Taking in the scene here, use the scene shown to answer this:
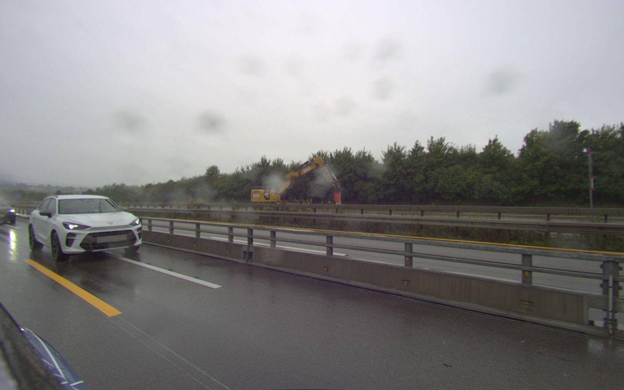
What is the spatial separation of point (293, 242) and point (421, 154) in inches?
1240

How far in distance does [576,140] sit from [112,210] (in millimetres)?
35645

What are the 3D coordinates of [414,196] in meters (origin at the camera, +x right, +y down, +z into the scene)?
(12.22, 0.25, 36.87)

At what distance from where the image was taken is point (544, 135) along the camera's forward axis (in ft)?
104

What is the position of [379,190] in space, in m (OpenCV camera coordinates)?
(9.02, -0.45, 40.73)

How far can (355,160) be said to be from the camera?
44475 millimetres

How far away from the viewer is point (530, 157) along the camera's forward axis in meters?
29.8

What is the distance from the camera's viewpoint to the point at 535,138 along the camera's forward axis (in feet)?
103

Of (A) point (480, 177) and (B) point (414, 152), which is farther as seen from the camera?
(B) point (414, 152)

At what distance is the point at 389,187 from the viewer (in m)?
40.7

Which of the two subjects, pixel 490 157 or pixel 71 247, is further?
pixel 490 157

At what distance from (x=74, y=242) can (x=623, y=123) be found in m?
38.4

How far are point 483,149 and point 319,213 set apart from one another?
25805 millimetres

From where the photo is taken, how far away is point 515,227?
33.5 ft

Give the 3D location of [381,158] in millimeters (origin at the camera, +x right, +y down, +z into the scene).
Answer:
(9514, -4443, 41632)

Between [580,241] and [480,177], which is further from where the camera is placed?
[480,177]

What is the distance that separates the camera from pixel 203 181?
67147mm

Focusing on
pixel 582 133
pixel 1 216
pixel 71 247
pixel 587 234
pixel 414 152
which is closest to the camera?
pixel 71 247

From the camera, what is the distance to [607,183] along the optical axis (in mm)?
26553

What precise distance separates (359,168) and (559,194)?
71.0ft

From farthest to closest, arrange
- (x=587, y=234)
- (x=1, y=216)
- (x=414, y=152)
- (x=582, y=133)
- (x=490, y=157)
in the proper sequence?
(x=414, y=152)
(x=490, y=157)
(x=582, y=133)
(x=1, y=216)
(x=587, y=234)

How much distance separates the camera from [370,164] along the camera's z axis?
43.0m

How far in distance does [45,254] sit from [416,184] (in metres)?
34.6
